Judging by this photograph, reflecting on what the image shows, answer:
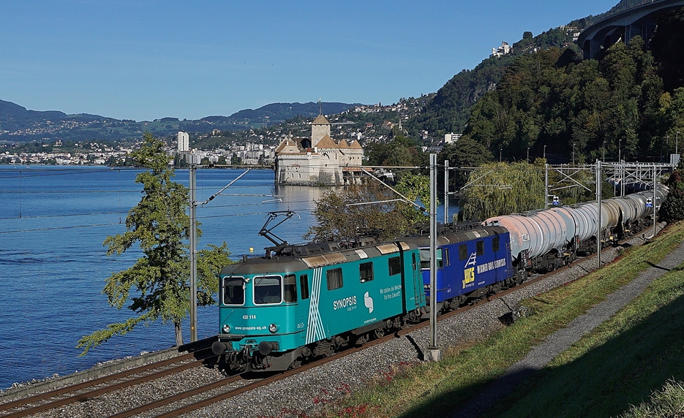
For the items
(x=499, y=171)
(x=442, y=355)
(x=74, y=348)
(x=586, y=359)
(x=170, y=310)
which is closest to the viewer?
(x=586, y=359)

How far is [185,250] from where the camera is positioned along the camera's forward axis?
31806mm

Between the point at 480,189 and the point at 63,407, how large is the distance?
53.1 metres

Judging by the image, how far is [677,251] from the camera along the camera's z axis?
42.9m

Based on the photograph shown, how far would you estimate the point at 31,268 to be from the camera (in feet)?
226

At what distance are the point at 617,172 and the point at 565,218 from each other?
38273 millimetres

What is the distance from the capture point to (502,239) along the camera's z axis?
3442cm

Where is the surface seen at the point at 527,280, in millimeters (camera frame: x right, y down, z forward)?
(9327, 3587, 39316)

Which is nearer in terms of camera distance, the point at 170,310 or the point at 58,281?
the point at 170,310

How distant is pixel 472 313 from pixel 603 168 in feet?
142

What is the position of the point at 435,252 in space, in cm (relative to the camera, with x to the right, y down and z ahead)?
(315, 146, 2615)

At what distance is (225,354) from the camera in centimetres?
2115

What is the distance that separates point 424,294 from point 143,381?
11.6 meters

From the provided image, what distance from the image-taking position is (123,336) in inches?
1830

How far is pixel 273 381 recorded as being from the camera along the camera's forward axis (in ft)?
65.8

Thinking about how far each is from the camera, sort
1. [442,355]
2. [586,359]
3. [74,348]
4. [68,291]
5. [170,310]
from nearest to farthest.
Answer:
[586,359] → [442,355] → [170,310] → [74,348] → [68,291]

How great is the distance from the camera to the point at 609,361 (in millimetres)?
18447

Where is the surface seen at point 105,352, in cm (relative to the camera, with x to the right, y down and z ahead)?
(-1306, 794, 4276)

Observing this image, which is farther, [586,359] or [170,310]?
[170,310]

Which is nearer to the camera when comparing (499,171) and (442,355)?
(442,355)

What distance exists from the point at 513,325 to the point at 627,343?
7815 mm

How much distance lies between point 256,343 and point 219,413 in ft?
11.7

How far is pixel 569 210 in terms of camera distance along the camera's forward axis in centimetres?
4466
